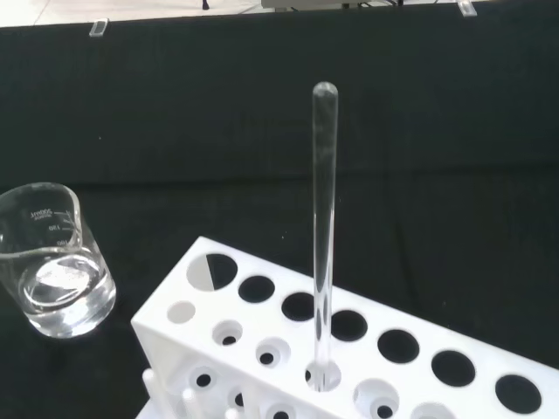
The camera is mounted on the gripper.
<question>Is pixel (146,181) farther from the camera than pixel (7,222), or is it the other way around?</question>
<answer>pixel (146,181)</answer>
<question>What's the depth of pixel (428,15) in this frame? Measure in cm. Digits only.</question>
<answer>71.7</answer>
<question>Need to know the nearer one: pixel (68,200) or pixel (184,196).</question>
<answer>pixel (68,200)</answer>
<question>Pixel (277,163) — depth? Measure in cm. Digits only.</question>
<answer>52.0</answer>
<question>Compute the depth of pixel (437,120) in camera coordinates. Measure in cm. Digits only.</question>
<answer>55.6</answer>
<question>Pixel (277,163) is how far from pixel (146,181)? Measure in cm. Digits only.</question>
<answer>12.7</answer>
